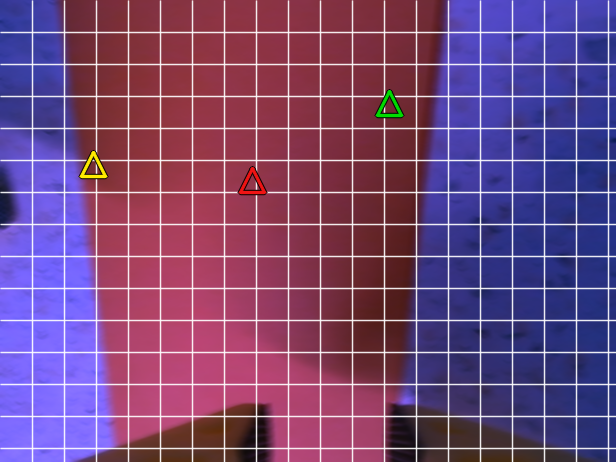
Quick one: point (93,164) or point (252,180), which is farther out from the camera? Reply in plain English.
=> I'd go with point (93,164).
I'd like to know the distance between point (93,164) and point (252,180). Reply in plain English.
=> About 53 millimeters apart.
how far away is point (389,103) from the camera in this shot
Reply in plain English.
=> It's roughly 85 millimeters from the lens.
